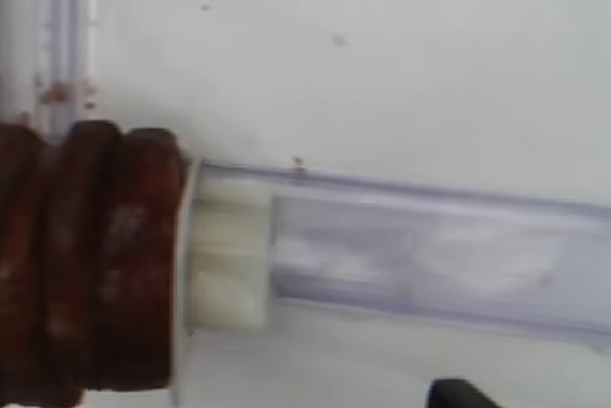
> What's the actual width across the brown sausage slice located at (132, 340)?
1.4 centimetres
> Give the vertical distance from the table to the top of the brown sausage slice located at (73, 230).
6.0 centimetres
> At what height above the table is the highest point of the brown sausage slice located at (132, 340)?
5.8 centimetres
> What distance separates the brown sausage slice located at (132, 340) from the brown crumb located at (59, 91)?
7.4 centimetres
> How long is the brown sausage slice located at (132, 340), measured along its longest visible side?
5.2 centimetres
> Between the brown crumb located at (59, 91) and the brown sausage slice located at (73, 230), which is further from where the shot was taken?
The brown crumb
